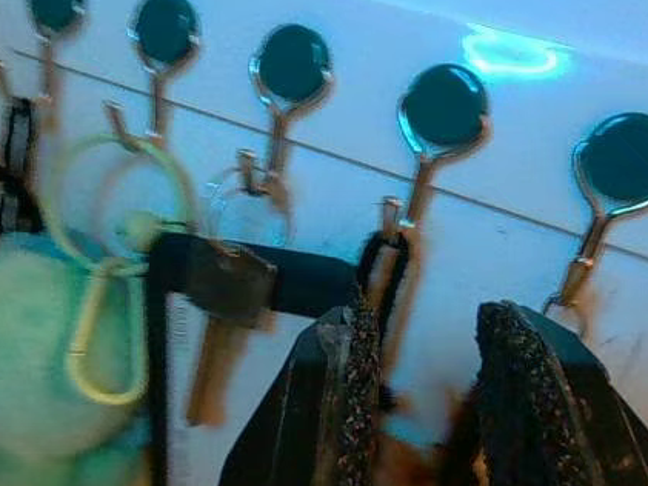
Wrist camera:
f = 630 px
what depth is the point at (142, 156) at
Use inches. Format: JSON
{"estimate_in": 7.2}
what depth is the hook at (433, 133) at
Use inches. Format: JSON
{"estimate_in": 5.6}
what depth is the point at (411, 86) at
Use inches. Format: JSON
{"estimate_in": 5.6}
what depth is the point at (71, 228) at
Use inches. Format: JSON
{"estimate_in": 7.9}
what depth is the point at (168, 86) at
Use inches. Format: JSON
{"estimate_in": 6.9}
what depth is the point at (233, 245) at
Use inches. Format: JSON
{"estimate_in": 6.5}
